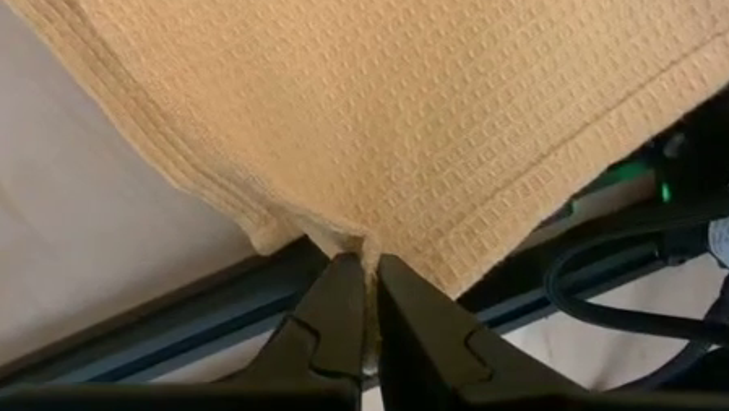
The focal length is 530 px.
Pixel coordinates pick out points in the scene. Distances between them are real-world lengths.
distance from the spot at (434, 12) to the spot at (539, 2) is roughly 3.0 cm
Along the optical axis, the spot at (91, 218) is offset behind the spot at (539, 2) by 2.5 cm.
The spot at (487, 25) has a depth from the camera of 14.5 cm.
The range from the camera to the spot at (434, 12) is 14.2 cm.
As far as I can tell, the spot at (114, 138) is 15.8 cm from the camera.
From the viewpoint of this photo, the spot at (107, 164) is 16.2 cm away.
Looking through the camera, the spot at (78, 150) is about 15.7 cm away.
